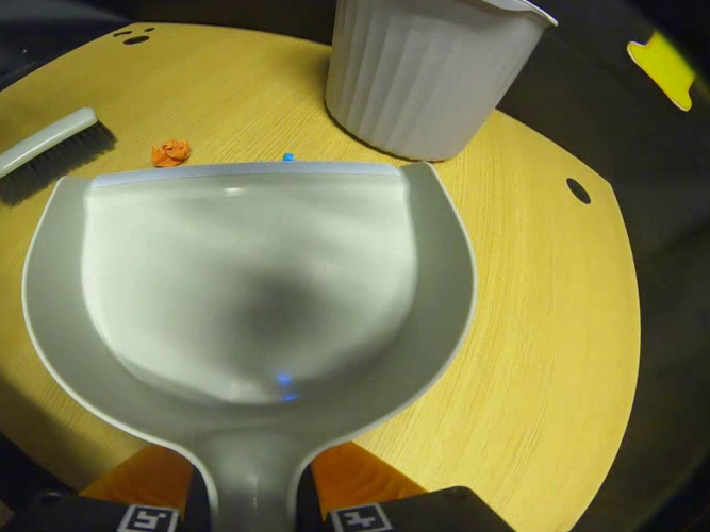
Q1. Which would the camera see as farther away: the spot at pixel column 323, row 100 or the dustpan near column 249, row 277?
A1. Probably the spot at pixel column 323, row 100.

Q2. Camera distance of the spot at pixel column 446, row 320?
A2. About 15.0 cm from the camera.

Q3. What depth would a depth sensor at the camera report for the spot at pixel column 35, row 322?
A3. I'd estimate 9.1 cm.

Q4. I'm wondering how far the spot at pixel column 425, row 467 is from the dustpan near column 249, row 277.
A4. About 20.7 cm apart.

